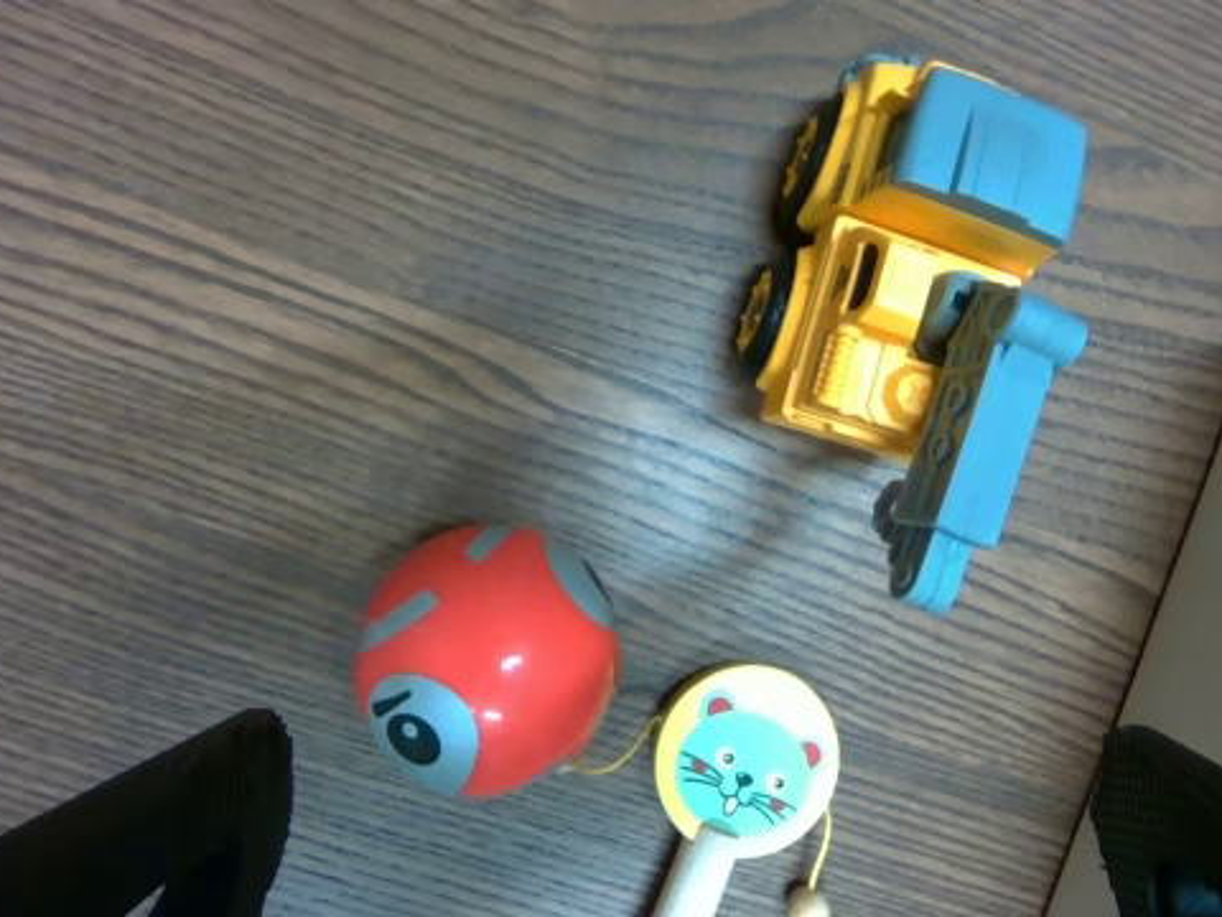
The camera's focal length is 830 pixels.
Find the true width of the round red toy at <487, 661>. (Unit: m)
0.053 metres
